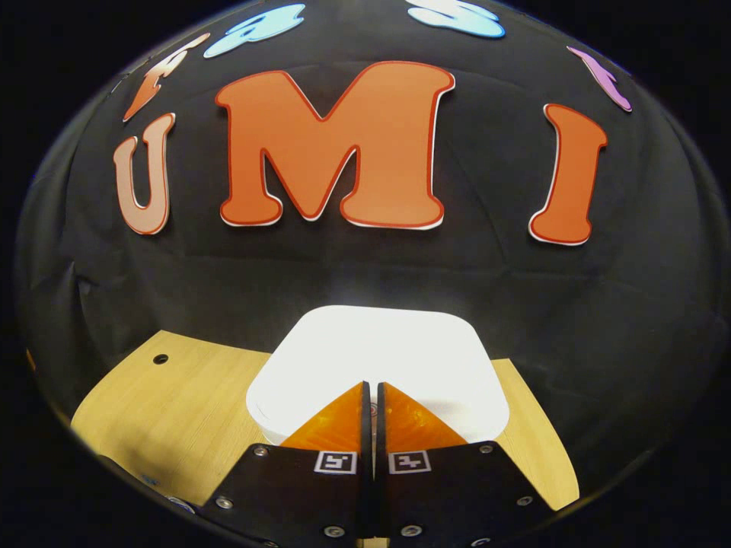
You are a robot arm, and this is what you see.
Question: Between point (247, 291) and point (276, 158), how far is it?
Options: 28.3 centimeters | 61.6 centimeters
Answer: 28.3 centimeters

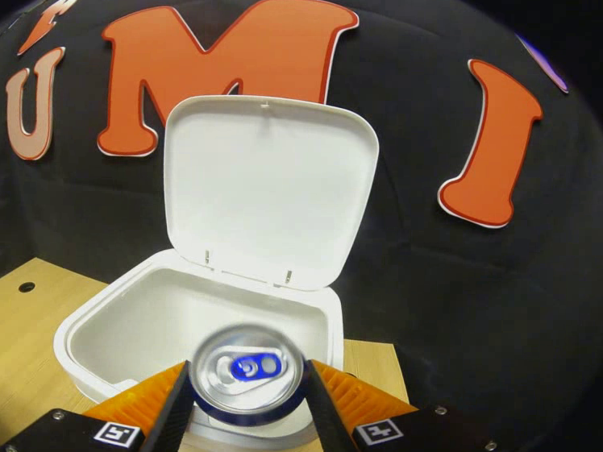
Question: Between point (201, 234) and point (426, 293), how far is it?
Options: 20.9 centimeters | 39.8 centimeters | 5.7 centimeters | 11.0 centimeters
Answer: 39.8 centimeters

